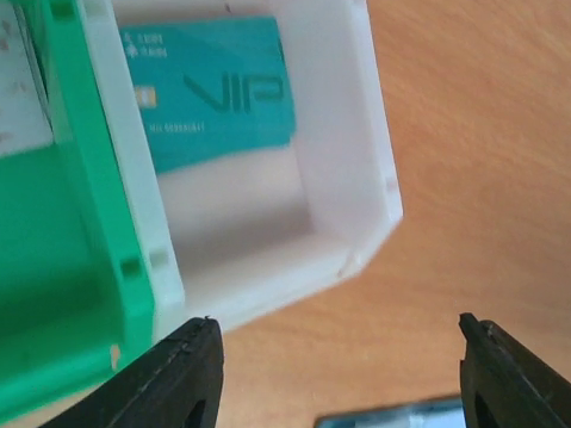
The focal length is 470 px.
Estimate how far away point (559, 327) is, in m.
0.443
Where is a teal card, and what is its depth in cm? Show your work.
Pixel: (211, 80)
Endpoints: (197, 22), (226, 154)
Apparent size = √((226 - 197)² + (154 - 22)²) = 135 px
Actual size ≈ 7.0 cm
Distance from the camera = focal length · actual size / apparent size = 470 · 7.0 / 135 = 24.4 cm
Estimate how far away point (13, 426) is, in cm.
21.0
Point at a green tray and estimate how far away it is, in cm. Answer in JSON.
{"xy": [57, 290], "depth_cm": 21.5}
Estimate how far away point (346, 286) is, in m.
0.308
